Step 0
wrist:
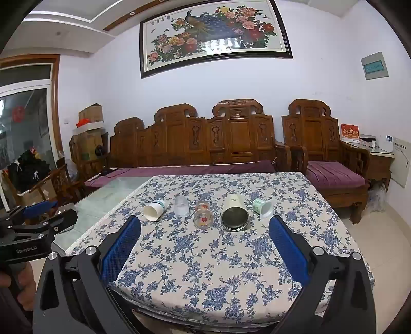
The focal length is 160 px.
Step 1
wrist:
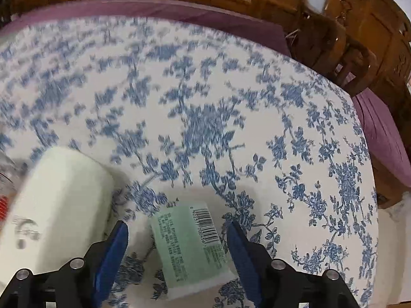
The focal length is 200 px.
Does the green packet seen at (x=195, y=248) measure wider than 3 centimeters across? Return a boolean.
true
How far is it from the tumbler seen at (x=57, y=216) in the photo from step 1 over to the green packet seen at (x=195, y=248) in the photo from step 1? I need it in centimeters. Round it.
~9 centimeters
